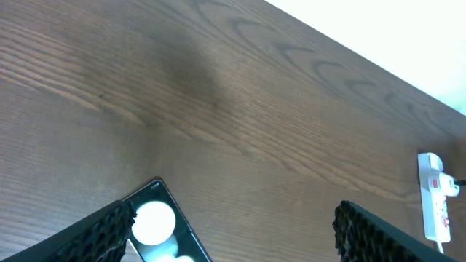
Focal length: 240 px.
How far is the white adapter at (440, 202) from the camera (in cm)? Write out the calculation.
Actual size ≈ 20.0 cm
Edge pixels: (436, 155), (445, 241)
Size in the image = √((445 − 436)² + (241 − 155)²) = 86 px
Depth = focal length × actual size / size in the image = 240 × 20.0 / 86 = 55.8 cm
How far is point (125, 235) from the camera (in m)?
0.093
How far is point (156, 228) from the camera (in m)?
0.315
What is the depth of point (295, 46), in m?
0.522
